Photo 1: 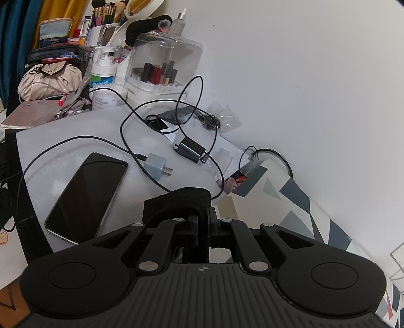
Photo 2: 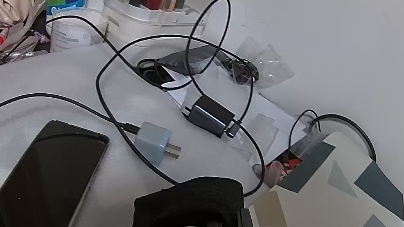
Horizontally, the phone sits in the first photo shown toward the left.
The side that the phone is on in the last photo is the left.
